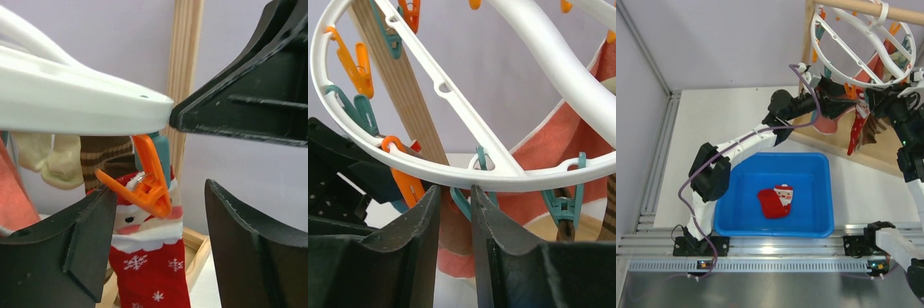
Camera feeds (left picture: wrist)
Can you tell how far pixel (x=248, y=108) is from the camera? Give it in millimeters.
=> 152 millimeters
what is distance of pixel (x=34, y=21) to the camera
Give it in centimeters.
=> 50.9 centimeters
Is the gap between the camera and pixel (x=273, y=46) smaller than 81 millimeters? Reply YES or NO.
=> NO
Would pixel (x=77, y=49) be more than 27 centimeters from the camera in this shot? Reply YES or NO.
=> YES
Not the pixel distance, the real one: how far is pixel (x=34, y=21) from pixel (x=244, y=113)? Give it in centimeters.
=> 52.5 centimeters
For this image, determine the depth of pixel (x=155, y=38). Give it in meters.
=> 0.481 meters
